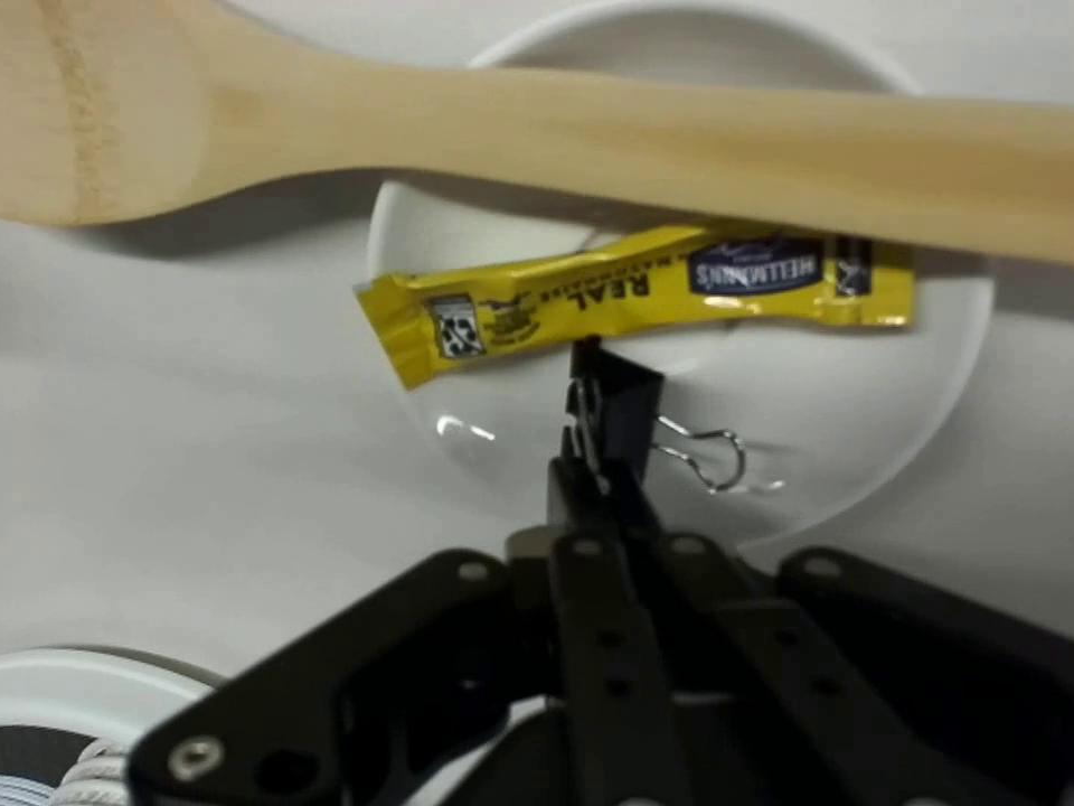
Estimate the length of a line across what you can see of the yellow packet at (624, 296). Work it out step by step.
Physical size: about 10.4 cm
Edges: (374, 329), (909, 260)
Apparent size = sqrt((909 - 374)^2 + (329 - 260)^2) = 539 px
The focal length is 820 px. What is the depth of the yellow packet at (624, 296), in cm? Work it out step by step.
Distance from the camera = focal length * physical size / apparent size = 820 * 10.4 / 539 = 15.8 cm
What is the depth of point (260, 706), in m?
0.092
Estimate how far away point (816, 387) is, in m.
0.173
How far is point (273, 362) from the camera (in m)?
0.222
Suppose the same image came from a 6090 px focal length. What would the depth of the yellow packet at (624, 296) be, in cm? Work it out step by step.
Distance from the camera = focal length * physical size / apparent size = 6090 * 10.4 / 539 = 117.5 cm
